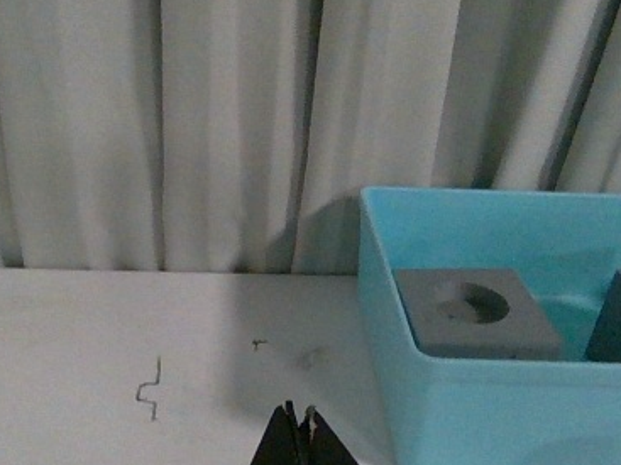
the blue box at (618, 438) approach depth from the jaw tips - 218 mm
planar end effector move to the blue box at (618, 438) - 229 mm right, 218 mm down
